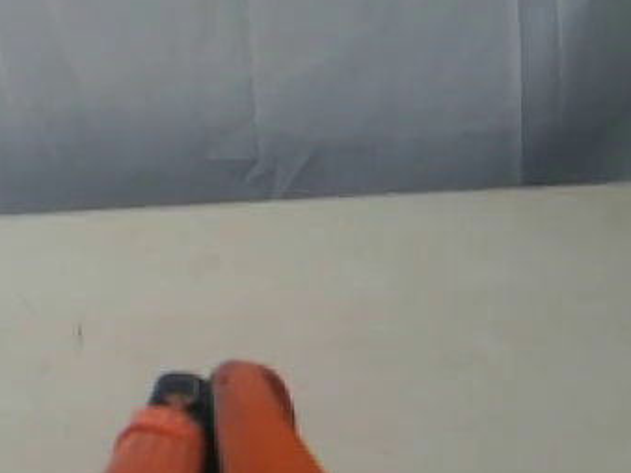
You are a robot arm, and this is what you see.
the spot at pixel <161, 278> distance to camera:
0.58 m
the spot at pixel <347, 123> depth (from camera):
0.75 m
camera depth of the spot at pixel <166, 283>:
0.58 m
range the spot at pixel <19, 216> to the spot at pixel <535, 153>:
0.42 m
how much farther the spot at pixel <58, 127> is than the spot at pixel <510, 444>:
0.27 m
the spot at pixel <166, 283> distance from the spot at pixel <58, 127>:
0.22 m
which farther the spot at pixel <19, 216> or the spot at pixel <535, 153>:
The spot at pixel <535, 153>
